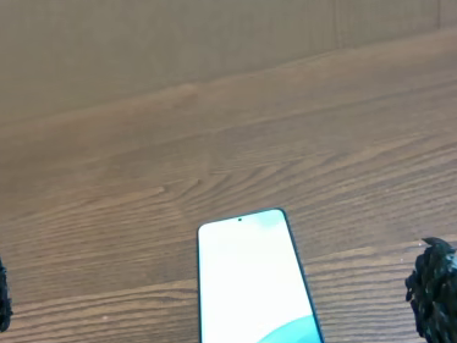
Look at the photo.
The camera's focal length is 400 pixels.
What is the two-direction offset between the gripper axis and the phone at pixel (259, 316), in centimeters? right by 3.9 centimeters and down by 14.4 centimeters
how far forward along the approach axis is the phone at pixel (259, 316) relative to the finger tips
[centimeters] 10.4 centimeters
